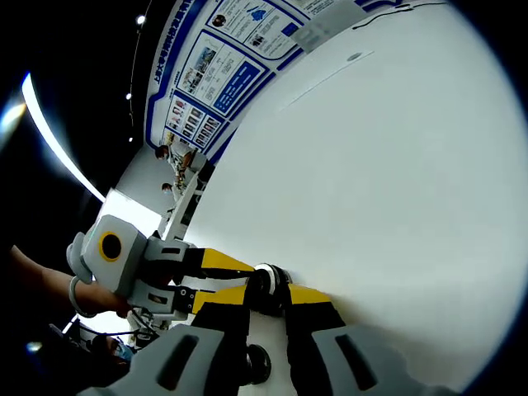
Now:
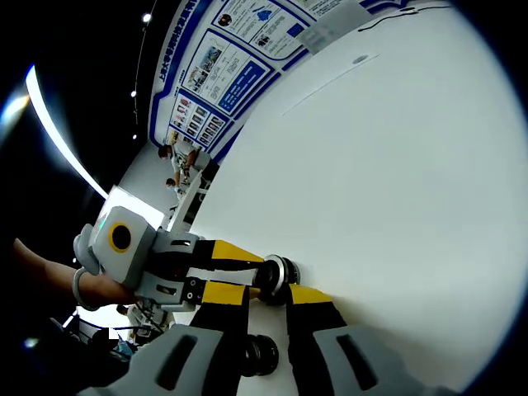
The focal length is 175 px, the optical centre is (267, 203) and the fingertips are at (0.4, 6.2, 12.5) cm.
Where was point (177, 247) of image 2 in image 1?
[168, 256]
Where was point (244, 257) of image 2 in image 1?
[234, 266]
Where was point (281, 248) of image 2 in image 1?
[272, 256]
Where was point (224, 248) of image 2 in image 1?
[214, 257]
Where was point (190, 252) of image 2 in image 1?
[181, 261]
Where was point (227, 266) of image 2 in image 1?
[217, 275]
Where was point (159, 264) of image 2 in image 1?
[151, 272]
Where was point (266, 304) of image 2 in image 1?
[259, 313]
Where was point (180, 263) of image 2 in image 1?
[170, 272]
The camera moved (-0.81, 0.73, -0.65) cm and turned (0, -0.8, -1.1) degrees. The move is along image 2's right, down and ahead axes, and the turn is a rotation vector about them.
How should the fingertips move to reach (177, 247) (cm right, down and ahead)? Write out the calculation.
Match in image 1: (168, 256)
Lens distortion: too large to triangulate
Depth: about 15.3 cm
Right of the camera: about -8.9 cm
Down from the camera: about 4.4 cm
Offset = (right, down, depth) - fingertips = (-8.9, 4.4, 15.3) - (0.4, 6.2, 12.5) = (-9.3, -1.8, 2.8) cm
Between the fingers? no
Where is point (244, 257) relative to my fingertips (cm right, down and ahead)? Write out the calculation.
Match in image 1: (234, 266)
Lens distortion: too large to triangulate
Depth: about 14.3 cm
Right of the camera: about -1.9 cm
Down from the camera: about 4.6 cm
Offset = (right, down, depth) - fingertips = (-1.9, 4.6, 14.3) - (0.4, 6.2, 12.5) = (-2.3, -1.6, 1.8) cm
Between the fingers? no
